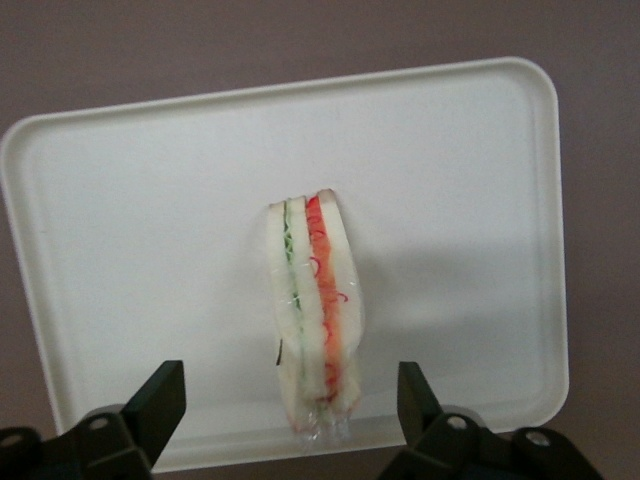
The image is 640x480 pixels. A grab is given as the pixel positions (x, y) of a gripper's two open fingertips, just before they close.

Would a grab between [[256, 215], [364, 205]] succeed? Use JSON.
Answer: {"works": false, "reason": "slips"}

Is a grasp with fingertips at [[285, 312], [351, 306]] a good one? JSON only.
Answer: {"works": false, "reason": "too_narrow"}

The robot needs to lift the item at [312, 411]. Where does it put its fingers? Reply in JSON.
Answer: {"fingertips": [[258, 315], [379, 303]]}

